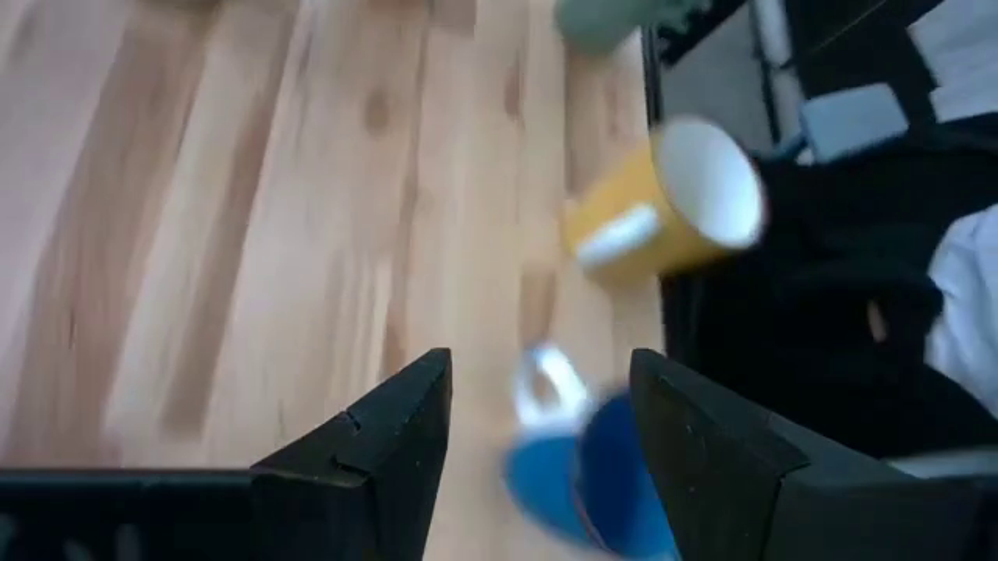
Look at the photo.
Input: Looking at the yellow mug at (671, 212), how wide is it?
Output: roughly 8.4 centimetres
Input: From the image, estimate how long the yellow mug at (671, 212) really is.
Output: roughly 12.9 centimetres
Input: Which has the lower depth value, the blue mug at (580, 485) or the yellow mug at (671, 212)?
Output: the blue mug
